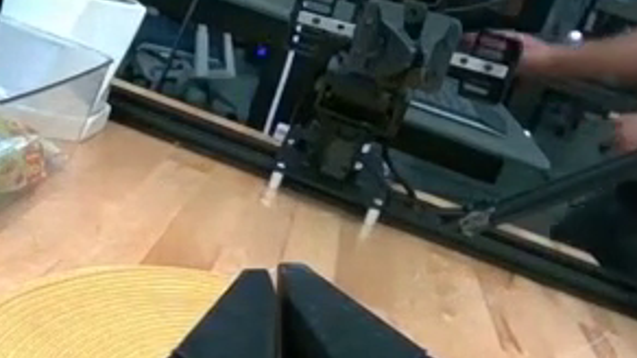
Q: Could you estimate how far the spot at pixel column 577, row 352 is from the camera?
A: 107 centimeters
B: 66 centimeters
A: B
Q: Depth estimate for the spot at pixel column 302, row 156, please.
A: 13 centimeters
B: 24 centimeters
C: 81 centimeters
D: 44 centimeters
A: C
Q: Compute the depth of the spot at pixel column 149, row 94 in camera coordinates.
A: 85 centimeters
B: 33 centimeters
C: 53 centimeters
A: A
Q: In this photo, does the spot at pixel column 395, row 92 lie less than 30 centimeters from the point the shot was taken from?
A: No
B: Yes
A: A
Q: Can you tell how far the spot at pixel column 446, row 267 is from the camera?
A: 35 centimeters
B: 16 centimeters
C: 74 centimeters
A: C
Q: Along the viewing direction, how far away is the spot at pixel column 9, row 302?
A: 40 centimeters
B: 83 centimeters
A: A
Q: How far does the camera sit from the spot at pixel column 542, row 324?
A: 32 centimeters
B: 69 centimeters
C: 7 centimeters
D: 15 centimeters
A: B
